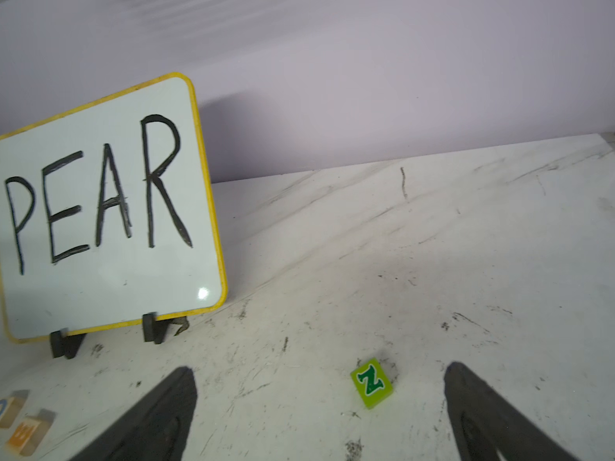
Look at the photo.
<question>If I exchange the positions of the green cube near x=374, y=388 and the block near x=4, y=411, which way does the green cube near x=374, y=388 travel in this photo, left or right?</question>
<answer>left</answer>
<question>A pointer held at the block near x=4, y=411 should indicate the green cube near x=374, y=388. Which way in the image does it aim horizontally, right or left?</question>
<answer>right</answer>
